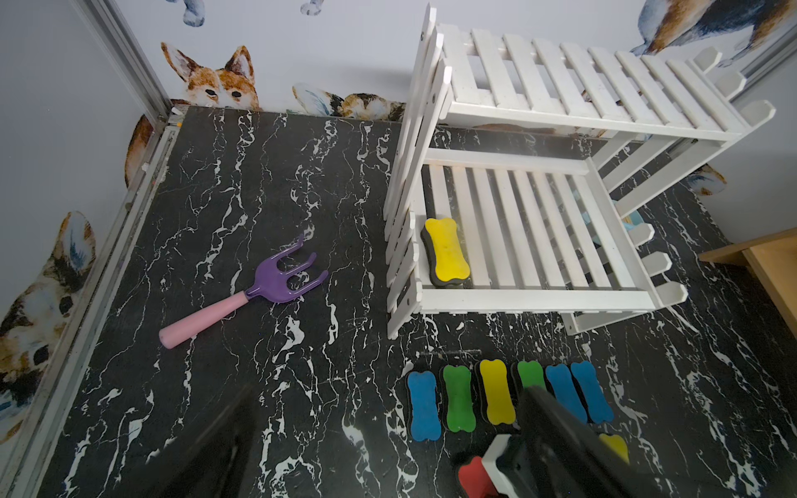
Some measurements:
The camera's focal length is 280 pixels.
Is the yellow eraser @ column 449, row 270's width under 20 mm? nope
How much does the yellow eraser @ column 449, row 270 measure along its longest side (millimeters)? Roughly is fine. approx. 70 mm
